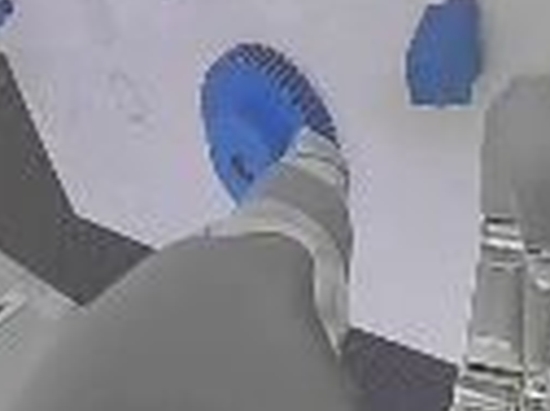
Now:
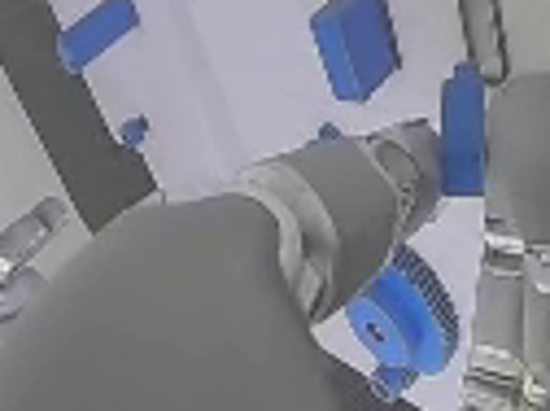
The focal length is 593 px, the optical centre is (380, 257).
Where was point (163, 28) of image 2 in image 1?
out of view
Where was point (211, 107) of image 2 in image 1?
out of view
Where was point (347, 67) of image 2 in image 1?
out of view
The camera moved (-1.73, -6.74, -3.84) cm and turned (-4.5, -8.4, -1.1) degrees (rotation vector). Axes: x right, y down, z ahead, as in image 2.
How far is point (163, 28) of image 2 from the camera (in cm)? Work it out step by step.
Match in image 1: out of view, so can't triangulate
Depth by eye ≈ 24.0 cm
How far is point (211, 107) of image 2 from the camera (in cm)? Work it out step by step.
Match in image 1: out of view, so can't triangulate
Depth by eye ≈ 25.9 cm
